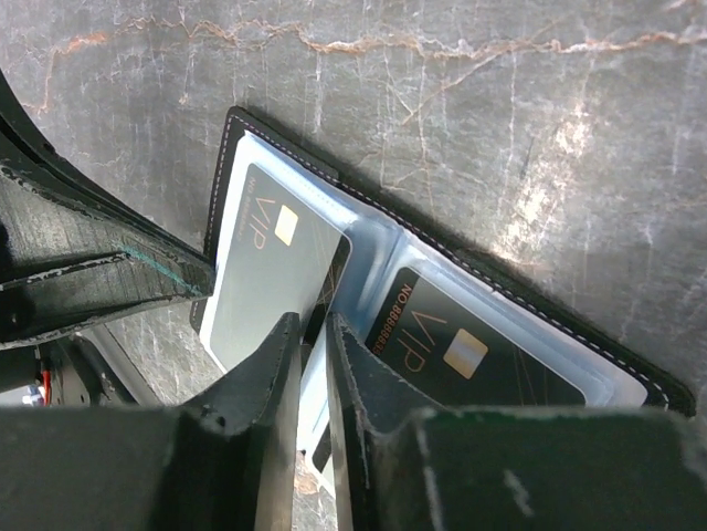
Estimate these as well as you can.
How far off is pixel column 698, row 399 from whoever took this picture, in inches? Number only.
3.9
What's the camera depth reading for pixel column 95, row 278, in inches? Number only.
6.8
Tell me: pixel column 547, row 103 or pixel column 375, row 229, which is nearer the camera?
pixel column 547, row 103
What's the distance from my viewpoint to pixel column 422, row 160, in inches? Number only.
5.2
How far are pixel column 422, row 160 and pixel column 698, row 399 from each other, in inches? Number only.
3.2
